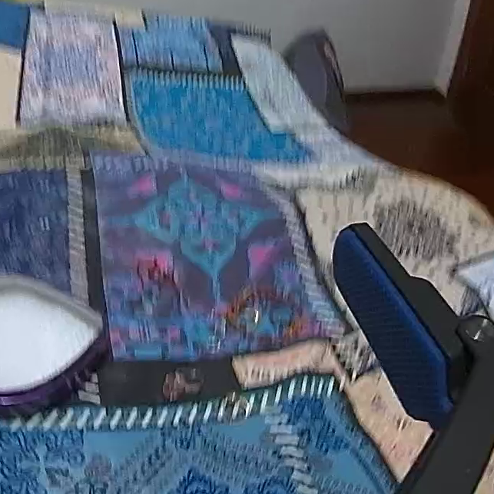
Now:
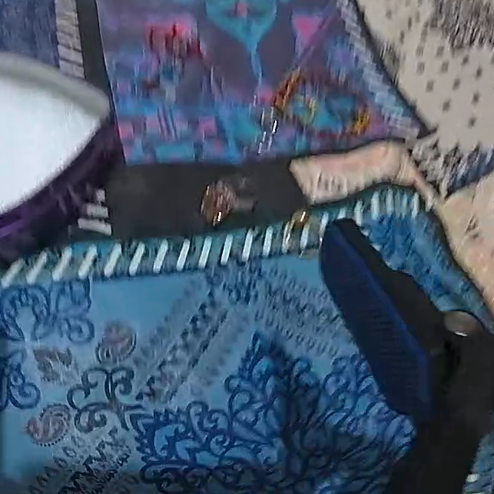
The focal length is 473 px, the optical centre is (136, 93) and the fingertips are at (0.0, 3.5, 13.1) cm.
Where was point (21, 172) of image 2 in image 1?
[43, 362]
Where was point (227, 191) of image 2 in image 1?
[181, 379]
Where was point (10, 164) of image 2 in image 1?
[35, 356]
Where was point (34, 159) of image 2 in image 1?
[51, 354]
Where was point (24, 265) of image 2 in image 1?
[41, 417]
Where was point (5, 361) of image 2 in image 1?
[26, 473]
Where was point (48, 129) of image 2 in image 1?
[61, 335]
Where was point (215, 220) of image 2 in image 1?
[171, 397]
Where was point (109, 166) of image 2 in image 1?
[102, 359]
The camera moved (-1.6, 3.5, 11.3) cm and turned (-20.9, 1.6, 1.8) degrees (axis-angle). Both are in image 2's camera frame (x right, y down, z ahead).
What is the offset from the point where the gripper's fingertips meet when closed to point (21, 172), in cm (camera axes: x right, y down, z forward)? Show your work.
Same point in image 1: (43, 362)
Lens distortion: too large to triangulate
Depth by eye ~ 18.3 cm
Right of the camera ~ -4.6 cm
Down from the camera ~ 3.2 cm
From the fingertips = (right, down, depth) - fingertips = (-4.6, 3.2, 18.3) - (0.0, 3.5, 13.1) = (-4.6, -0.3, 5.2) cm
Between the fingers? no
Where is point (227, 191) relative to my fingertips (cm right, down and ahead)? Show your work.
Same point in image 1: (181, 379)
Lens distortion: too large to triangulate
Depth by eye ~ 21.6 cm
Right of the camera ~ 4.3 cm
Down from the camera ~ 4.6 cm
From the fingertips = (right, down, depth) - fingertips = (4.3, 4.6, 21.6) - (0.0, 3.5, 13.1) = (4.3, 1.1, 8.5) cm
Between the fingers? no
